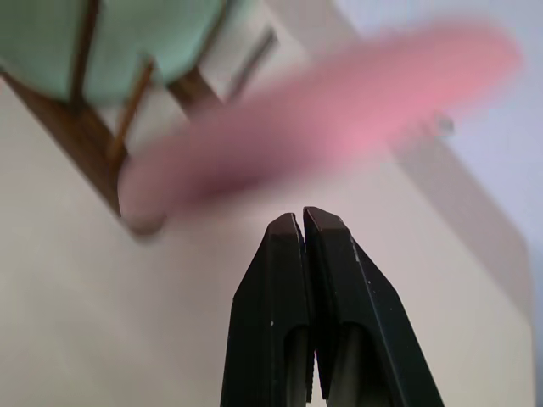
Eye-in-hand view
* **nearer item, the spot at (320, 240) vs the spot at (187, 73):** The spot at (320, 240)
* **the spot at (94, 155) z distance from camera:** 19.9 cm
* **distance between the spot at (326, 390) and the spot at (94, 155):** 18.7 cm
* **distance from camera to the spot at (326, 390):** 6.9 cm
* **closest to lens, the spot at (389, 293) or the spot at (44, 151):** The spot at (389, 293)
* **range to the spot at (120, 227):** 20.2 cm
